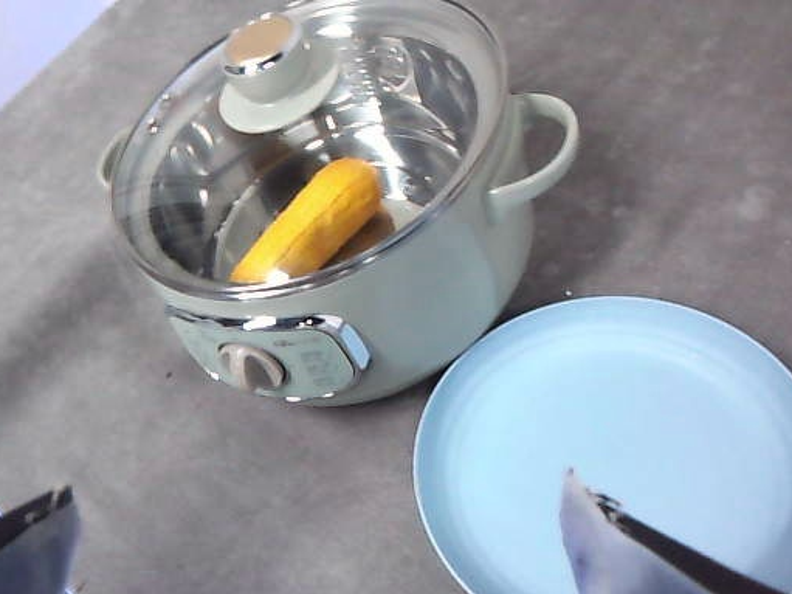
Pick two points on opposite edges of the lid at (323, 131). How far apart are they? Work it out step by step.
True span ≈ 23.6 cm
Edge pixels: (133, 253), (486, 28)
Apparent span = √((486 - 133)² + (253 - 28)²) = 419 px
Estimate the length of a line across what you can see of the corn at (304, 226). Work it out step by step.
True span ≈ 4.1 cm
Edge pixels: (286, 208), (332, 254)
Apparent span = √((332 - 286)² + (254 - 208)²) = 65 px
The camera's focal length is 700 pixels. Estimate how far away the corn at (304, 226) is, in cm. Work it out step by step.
Distance = focal length × true span / apparent span = 700 × 4.1 / 65 = 44.2 cm
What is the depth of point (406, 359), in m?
0.400
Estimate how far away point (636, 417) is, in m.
0.388
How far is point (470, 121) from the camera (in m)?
0.396
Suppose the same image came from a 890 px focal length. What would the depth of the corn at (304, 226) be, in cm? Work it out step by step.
Distance = focal length × true span / apparent span = 890 × 4.1 / 65 = 56.1 cm
